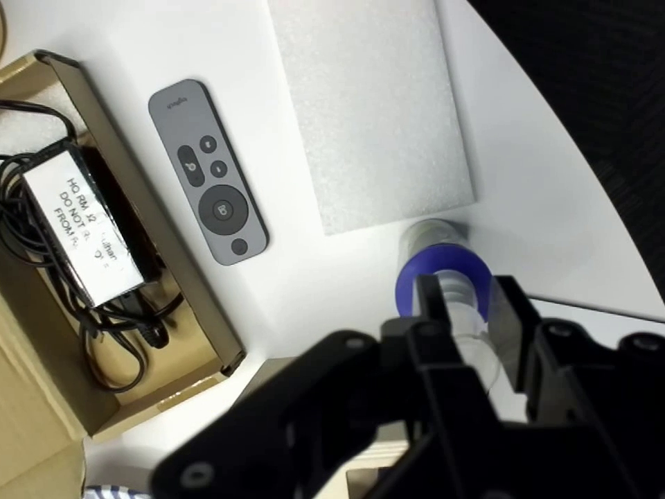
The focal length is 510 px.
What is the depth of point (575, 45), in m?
1.086
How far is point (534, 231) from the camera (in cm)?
38.3
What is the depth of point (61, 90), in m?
0.374
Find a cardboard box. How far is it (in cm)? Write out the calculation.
Pixel: (16, 404)
Endpoints: (83, 73), (83, 469)
Apparent size = 469 − 73 = 396 px
Real size ≈ 29.8 cm
Distance from the camera = focal length × real size / apparent size = 510 × 29.8 / 396 = 38.4 cm
